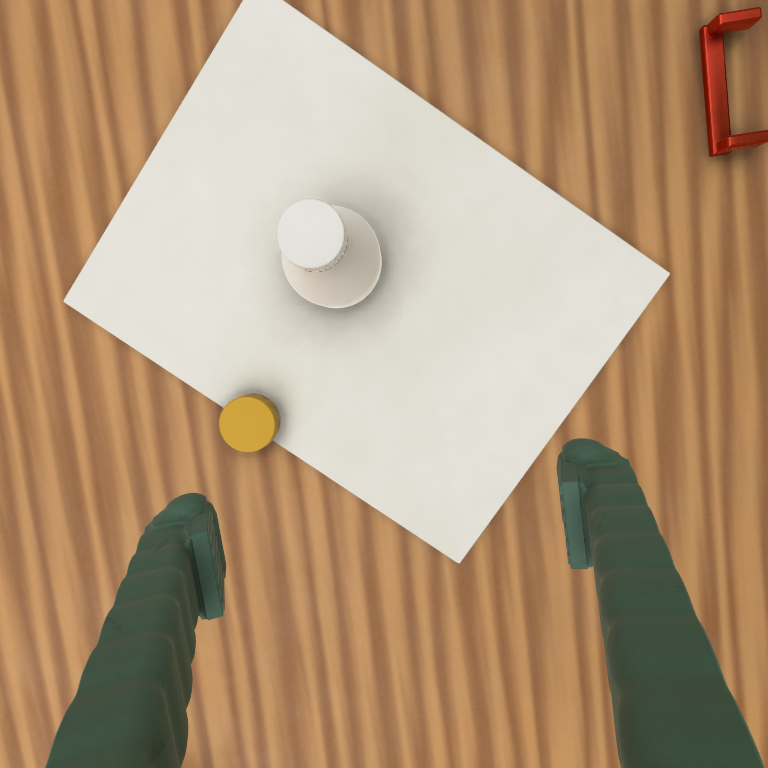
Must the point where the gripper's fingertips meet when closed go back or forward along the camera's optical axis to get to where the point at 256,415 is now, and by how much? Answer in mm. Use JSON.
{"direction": "forward", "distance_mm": 146}

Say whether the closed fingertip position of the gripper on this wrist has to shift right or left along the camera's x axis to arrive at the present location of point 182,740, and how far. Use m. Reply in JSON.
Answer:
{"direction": "left", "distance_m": 0.047}

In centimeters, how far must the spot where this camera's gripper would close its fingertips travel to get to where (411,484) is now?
17.0

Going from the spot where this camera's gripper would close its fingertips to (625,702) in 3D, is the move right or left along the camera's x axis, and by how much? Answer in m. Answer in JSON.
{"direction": "right", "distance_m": 0.037}

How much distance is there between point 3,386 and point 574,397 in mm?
421

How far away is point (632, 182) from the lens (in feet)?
1.220

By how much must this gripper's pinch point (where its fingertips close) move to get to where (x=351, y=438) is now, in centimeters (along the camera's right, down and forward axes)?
(-2.6, -1.4, 16.5)

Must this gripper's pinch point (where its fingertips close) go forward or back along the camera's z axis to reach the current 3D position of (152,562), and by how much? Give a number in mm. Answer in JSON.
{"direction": "back", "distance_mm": 56}

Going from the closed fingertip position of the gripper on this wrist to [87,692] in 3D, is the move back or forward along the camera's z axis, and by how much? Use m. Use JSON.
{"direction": "back", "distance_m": 0.119}

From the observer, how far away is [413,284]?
0.379 m

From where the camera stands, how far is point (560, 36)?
363 millimetres

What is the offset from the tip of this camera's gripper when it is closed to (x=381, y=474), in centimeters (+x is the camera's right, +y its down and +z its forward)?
(-0.4, 1.3, 16.7)

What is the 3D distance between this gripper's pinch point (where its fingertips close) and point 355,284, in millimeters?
153

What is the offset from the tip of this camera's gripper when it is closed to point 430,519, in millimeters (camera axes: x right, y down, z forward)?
(32, 47, 170)

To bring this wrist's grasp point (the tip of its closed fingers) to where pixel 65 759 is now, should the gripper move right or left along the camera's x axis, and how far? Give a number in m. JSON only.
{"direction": "left", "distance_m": 0.056}

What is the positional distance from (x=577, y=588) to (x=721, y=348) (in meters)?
0.205

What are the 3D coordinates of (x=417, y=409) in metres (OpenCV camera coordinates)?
(0.024, 0.019, 0.389)

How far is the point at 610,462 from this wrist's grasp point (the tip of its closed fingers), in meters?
0.091

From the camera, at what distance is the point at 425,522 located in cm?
39.8

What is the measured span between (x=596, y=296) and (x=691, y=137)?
0.125m
